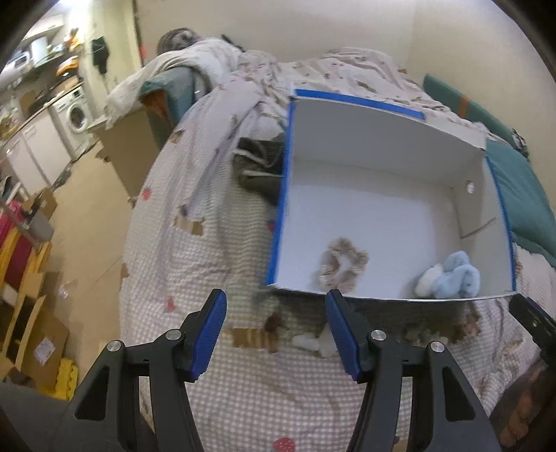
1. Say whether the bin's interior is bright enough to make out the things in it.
Yes, the bin's interior is bright enough to make out the things in it.
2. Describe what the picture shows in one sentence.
A black gripper reaches over a patterned bedspread toward a white bin with a blue rim, with scrunchie-like fabric items in and in front of the bin and a cluttered room behind.
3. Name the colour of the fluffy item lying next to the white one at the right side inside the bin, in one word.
Blue
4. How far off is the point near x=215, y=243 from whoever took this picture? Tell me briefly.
It's roughly 31.1 cm from the lens.
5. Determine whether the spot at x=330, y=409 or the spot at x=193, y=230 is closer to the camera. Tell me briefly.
That would be the spot at x=330, y=409.
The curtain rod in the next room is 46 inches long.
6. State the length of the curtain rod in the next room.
The curtain rod in the next room is 46 inches long.
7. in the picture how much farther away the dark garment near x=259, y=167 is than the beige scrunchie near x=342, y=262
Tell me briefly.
Looks like 10.0 cm.
